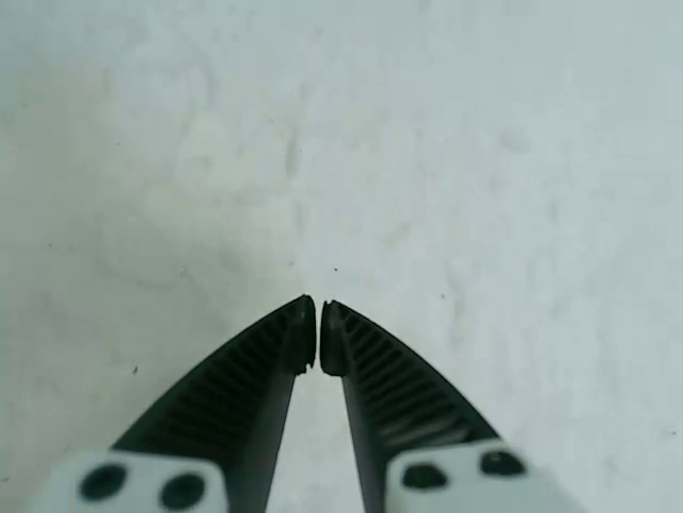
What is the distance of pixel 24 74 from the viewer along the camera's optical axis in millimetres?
201

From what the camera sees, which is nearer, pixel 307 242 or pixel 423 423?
pixel 423 423

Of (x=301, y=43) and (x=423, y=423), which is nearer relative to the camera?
(x=423, y=423)

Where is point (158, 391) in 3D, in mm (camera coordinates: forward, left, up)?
(178, 72, -50)

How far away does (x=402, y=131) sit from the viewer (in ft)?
0.724

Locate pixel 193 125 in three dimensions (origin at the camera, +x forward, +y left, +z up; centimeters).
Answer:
(20.7, 6.8, 5.6)

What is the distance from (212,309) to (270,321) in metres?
0.069

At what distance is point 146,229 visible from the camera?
7.67 inches

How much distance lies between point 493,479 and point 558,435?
0.135 m

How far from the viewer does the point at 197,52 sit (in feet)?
0.711

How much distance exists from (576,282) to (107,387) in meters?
0.194

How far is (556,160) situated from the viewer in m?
0.227

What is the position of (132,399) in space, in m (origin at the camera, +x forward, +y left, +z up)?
(0.176, 0.080, -0.052)

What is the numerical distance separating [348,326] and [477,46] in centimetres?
17.8

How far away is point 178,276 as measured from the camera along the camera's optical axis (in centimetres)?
19.3

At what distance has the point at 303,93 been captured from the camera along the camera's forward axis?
0.718 ft

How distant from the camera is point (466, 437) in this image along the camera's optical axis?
0.088m

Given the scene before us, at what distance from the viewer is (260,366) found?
0.110 meters

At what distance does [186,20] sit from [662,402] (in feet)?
0.872
